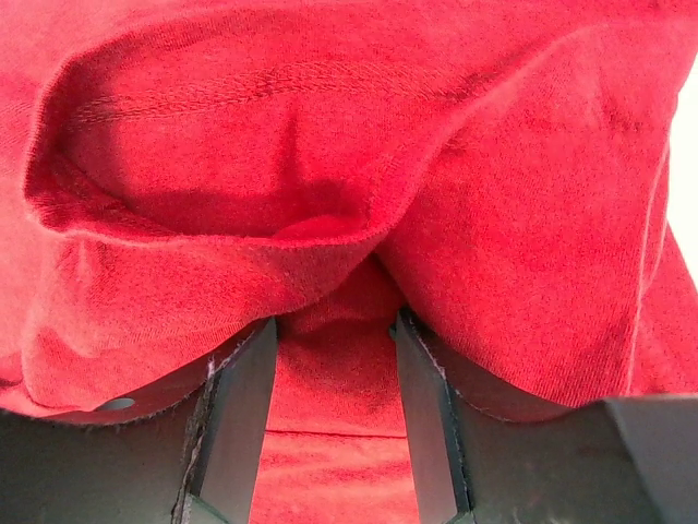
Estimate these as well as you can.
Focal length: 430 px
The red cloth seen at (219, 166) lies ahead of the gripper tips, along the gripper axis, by 2 cm.
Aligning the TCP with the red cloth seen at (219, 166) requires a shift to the left.
